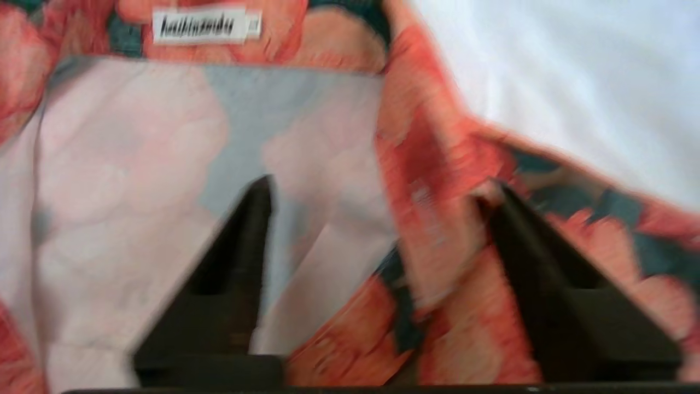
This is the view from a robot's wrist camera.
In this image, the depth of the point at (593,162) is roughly 16.3 centimeters.
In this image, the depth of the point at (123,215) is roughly 15.1 centimeters.
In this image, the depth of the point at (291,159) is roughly 15.8 centimeters.
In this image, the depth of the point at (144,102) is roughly 17.6 centimeters.
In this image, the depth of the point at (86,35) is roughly 18.0 centimeters.
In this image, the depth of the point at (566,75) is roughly 18.4 centimeters.
